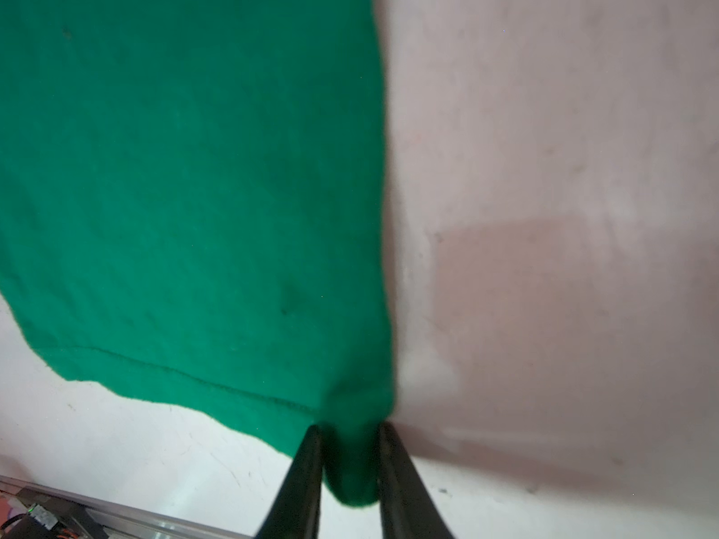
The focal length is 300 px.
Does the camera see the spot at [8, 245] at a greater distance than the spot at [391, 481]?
Yep
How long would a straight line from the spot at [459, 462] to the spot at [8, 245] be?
17.1 centimetres
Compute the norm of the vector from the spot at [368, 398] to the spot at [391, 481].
2.1 centimetres
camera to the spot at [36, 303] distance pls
11.9 centimetres
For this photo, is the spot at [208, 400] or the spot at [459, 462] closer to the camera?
The spot at [459, 462]
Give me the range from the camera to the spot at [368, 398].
8.7 centimetres
